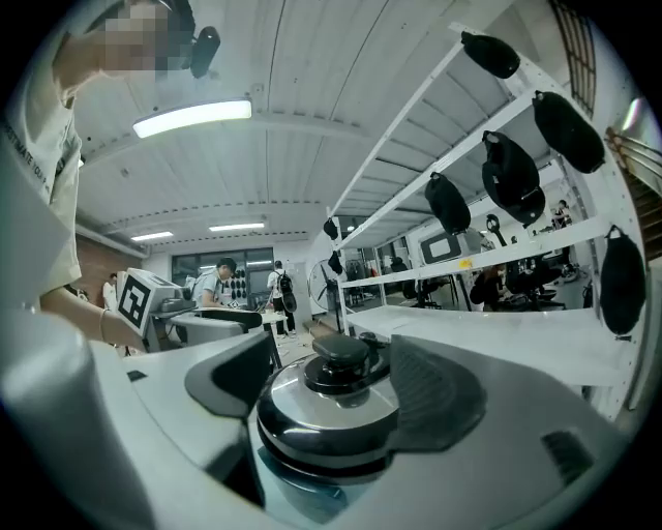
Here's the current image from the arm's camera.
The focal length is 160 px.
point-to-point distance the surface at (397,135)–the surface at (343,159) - 169 centimeters.
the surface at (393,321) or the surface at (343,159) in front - The surface at (393,321).
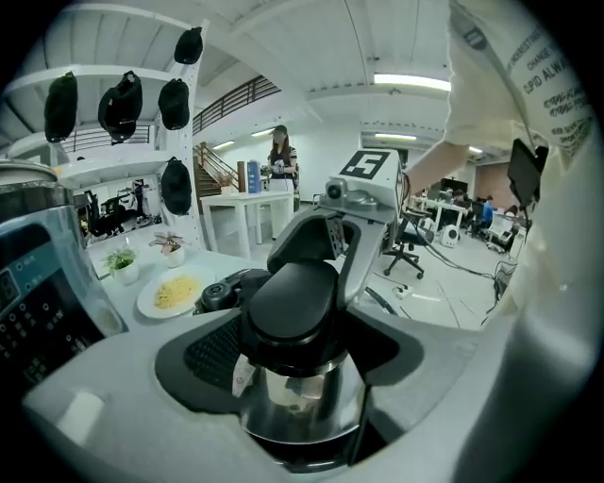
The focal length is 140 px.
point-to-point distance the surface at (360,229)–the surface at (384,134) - 493 centimeters.
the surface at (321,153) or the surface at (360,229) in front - The surface at (360,229).
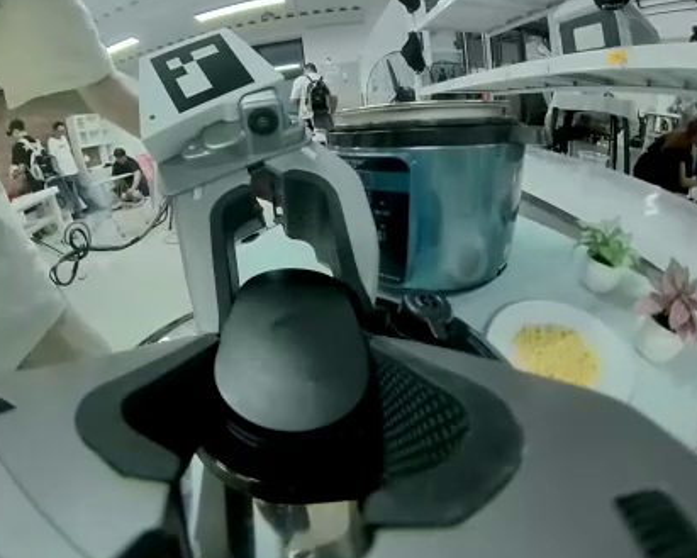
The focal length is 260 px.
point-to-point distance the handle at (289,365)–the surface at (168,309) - 173 centimeters.
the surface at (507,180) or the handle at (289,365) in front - The handle at (289,365).
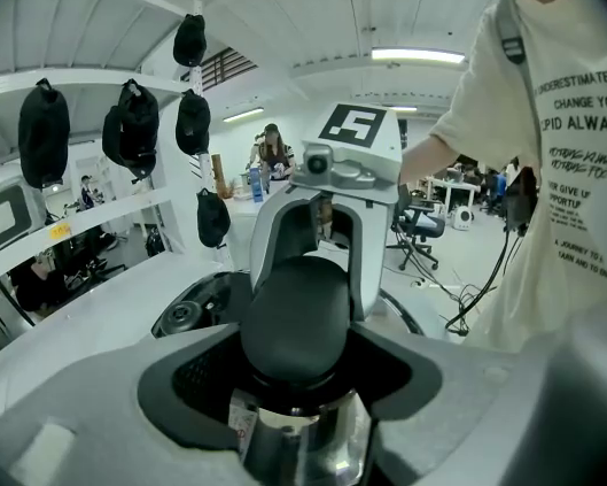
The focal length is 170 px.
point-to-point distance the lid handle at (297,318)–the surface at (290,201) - 9 centimeters.
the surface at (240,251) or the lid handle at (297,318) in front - The lid handle at (297,318).
